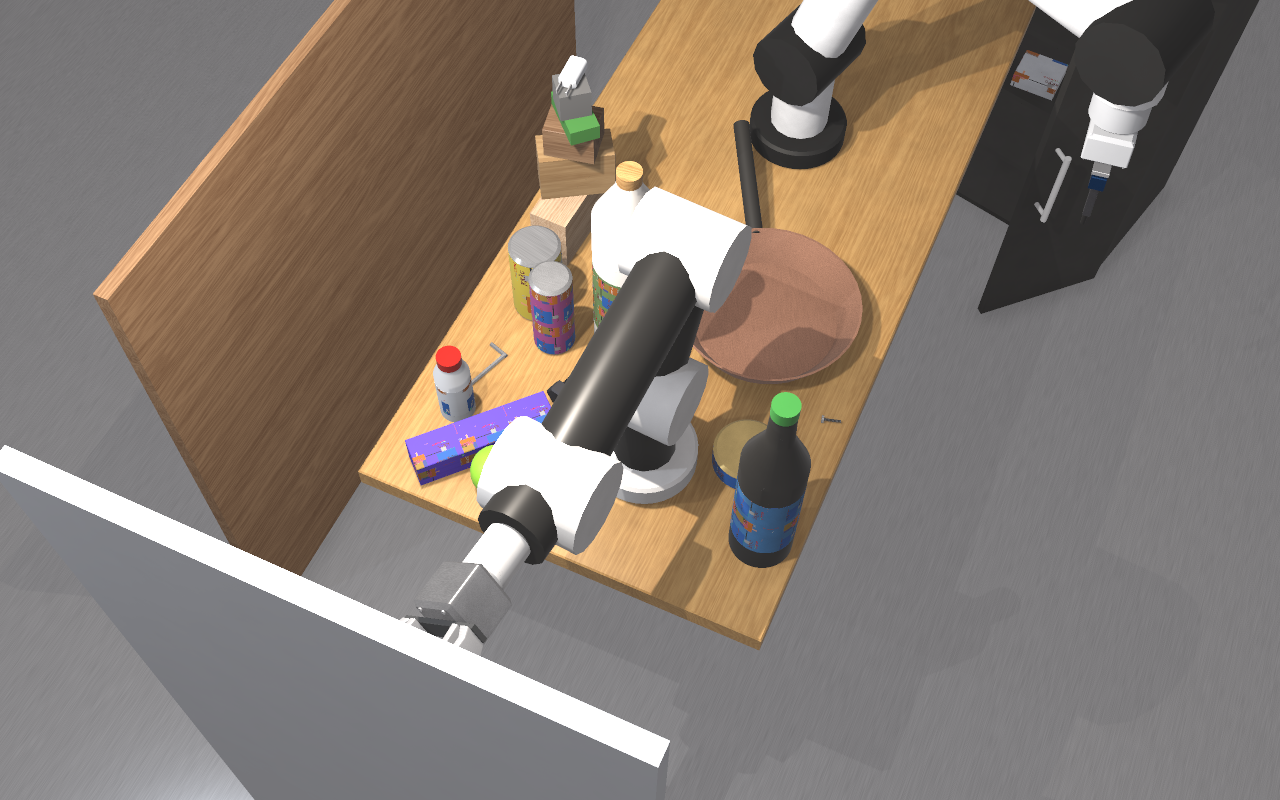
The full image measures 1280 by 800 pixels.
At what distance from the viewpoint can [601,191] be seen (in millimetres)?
1797

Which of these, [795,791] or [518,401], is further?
[795,791]

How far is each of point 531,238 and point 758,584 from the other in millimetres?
506

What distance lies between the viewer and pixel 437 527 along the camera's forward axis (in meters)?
2.406

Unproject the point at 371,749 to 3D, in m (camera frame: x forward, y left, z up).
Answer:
(1.243, 0.241, -0.314)

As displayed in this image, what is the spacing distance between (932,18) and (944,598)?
3.125 feet

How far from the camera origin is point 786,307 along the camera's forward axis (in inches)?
70.97

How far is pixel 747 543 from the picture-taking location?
1569mm

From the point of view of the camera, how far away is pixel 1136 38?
4.679 feet

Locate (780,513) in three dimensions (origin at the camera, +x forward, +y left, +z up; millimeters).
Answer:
(1494, -152, -123)

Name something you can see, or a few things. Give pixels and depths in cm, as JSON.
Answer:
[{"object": "can", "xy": [552, 307], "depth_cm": 167.2}, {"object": "box", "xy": [468, 438], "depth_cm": 165.1}]

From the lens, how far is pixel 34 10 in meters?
3.066

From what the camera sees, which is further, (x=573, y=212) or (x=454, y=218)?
(x=454, y=218)

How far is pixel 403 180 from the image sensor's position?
2.162 metres

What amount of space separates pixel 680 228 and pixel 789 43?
1.560 feet

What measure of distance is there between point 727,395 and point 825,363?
12.8 centimetres

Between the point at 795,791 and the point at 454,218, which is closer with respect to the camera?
the point at 795,791

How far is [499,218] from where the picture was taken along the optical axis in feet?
8.587
